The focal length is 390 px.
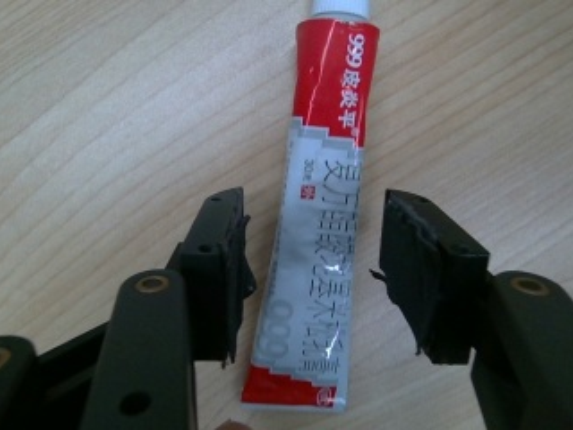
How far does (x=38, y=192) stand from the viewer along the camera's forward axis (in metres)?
0.115

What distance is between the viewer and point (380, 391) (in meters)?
0.129

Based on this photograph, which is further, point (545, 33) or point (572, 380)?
point (545, 33)

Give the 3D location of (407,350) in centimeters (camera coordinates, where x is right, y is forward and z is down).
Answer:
(3.9, 12.7, 4.4)

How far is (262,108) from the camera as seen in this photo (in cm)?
11.3

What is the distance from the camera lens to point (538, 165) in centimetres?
11.9

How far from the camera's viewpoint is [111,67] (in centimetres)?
11.0

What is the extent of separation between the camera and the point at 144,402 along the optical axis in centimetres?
4.7

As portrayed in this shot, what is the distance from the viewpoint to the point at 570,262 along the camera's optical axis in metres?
0.125

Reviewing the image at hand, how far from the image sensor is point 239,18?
10.9 cm

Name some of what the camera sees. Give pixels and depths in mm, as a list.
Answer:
- ointment tube (317, 224): 104 mm

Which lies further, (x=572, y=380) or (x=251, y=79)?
(x=251, y=79)

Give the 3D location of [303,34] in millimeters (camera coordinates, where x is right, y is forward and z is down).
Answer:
(4, 96, -45)

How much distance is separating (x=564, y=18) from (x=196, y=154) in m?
0.113

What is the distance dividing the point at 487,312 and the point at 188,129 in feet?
0.291

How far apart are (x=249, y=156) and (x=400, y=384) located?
3.50 inches

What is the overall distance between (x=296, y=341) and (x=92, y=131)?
86mm

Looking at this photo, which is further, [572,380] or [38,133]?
[38,133]
